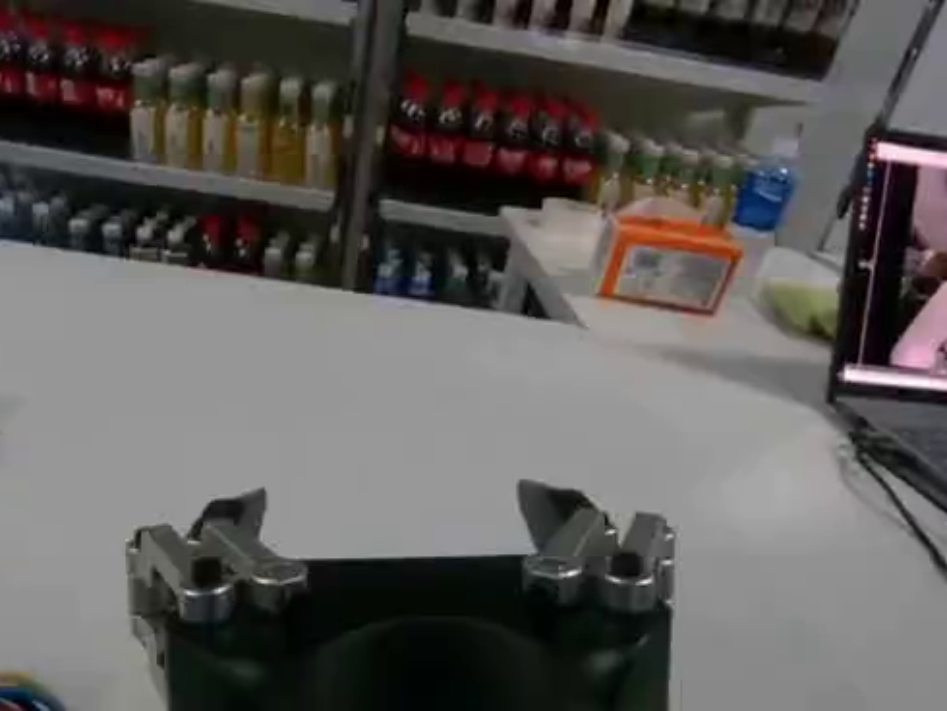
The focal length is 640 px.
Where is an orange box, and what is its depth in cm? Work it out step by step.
Position in the image: (671, 259)
Edge pixels: (601, 252), (733, 275)
Size in pixels = √((733 - 601)² + (275 - 252)²) = 134 px
Actual size ≈ 15.5 cm
Distance = focal length · actual size / size in pixels = 640 · 15.5 / 134 = 74.0 cm
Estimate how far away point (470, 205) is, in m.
1.36
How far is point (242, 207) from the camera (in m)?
1.49
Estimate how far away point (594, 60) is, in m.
1.27
